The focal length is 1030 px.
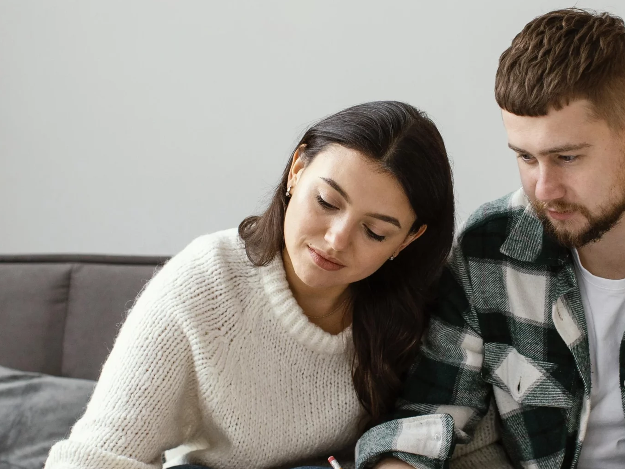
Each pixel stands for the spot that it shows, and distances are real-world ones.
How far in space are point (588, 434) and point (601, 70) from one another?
0.53 meters

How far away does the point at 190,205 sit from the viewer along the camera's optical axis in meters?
2.33

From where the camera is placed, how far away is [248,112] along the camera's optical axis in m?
2.31

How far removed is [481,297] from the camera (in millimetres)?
1531

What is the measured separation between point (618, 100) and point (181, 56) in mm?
1197

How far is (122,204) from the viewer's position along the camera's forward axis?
2.36 meters

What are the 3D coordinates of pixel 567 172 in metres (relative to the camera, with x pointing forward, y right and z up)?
(1.39, 0.35, 0.08)

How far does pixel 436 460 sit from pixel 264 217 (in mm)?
432

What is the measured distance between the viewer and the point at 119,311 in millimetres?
1970

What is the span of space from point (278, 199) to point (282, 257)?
86 millimetres

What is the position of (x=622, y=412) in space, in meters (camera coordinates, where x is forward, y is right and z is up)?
(1.47, 0.45, -0.26)

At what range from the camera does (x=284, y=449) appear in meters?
1.48

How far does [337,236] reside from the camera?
1.36m

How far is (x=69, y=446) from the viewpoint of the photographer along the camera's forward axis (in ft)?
4.20

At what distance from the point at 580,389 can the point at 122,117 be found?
4.26 feet

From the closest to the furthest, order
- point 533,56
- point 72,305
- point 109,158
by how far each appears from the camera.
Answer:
point 533,56 → point 72,305 → point 109,158

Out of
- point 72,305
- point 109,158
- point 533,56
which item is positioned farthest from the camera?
point 109,158

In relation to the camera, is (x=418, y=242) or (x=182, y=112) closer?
(x=418, y=242)

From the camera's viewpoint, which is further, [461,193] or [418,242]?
[461,193]

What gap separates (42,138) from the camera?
239cm

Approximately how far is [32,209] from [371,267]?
1.22 m

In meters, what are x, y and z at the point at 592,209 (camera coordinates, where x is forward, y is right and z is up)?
(1.41, 0.39, 0.04)

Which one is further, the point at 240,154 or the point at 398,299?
the point at 240,154
